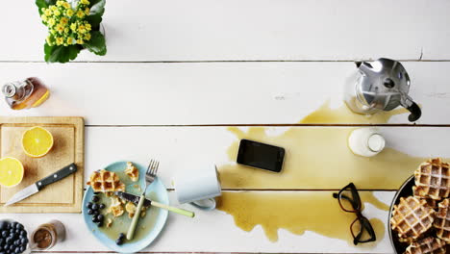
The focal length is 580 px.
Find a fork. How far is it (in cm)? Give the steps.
Pixel: (142, 197)
Edges: (128, 239), (155, 160)
Span in the image = √((155 − 128)² + (239 − 160)²) = 83 px
True span ≈ 19.9 cm
Distance = focal length × true span / span in the image = 580 × 19.9 / 83 = 139.1 cm
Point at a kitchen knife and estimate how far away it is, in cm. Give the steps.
Pixel: (153, 203)
Edges: (114, 192), (194, 215)
Span in the image = √((194 − 114)² + (215 − 192)²) = 83 px
True span ≈ 19.7 cm
Distance = focal length × true span / span in the image = 580 × 19.7 / 83 = 137.7 cm
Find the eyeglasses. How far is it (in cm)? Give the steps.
Pixel: (355, 207)
Edges: (344, 187), (367, 241)
Span in the image = √((367 − 344)² + (241 − 187)²) = 59 px
True span ≈ 14.2 cm
Distance = focal length × true span / span in the image = 580 × 14.2 / 59 = 139.6 cm
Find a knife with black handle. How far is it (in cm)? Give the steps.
Pixel: (42, 184)
Edges: (5, 204), (76, 165)
Span in the image = √((76 − 5)² + (204 − 165)²) = 81 px
True span ≈ 19.4 cm
Distance = focal length × true span / span in the image = 580 × 19.4 / 81 = 138.9 cm
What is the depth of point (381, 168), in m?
1.39
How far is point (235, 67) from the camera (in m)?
1.40
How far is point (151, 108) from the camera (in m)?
1.41
